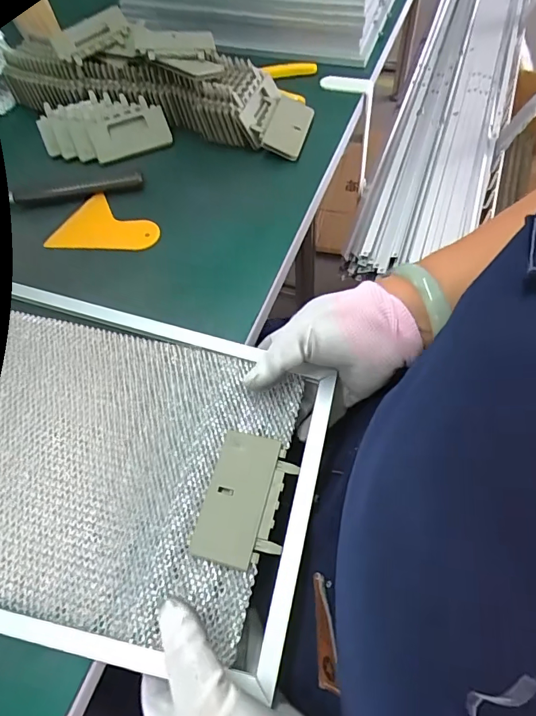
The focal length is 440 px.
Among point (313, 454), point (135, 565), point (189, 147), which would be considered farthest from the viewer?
point (189, 147)

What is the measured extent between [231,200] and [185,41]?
169mm

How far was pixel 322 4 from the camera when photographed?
1.700 ft

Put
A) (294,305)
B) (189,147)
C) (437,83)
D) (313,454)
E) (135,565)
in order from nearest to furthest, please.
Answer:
1. (135,565)
2. (313,454)
3. (189,147)
4. (437,83)
5. (294,305)

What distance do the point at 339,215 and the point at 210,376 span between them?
121.3cm

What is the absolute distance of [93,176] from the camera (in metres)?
0.513

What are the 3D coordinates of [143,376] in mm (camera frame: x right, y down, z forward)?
(-99, 15, 352)

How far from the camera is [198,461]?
317mm

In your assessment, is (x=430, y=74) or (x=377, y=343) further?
(x=430, y=74)

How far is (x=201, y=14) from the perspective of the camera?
58.8cm

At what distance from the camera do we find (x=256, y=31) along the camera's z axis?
1.872 feet

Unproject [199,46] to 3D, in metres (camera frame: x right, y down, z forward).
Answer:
(-0.072, -0.331, 0.471)

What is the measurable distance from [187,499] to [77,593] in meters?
0.086

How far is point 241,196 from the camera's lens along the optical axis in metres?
0.551

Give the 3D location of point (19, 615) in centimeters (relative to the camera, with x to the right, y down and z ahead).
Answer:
(-15.1, 15.6, 27.0)

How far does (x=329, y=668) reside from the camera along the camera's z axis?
25.8 centimetres

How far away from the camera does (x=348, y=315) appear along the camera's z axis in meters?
0.295

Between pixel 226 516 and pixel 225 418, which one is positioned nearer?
pixel 226 516

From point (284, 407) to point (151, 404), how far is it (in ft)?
0.336

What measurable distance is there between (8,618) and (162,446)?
5.31 inches

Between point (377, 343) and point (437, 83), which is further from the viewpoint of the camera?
point (437, 83)

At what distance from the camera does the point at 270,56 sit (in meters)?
0.593

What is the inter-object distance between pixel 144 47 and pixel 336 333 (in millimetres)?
397
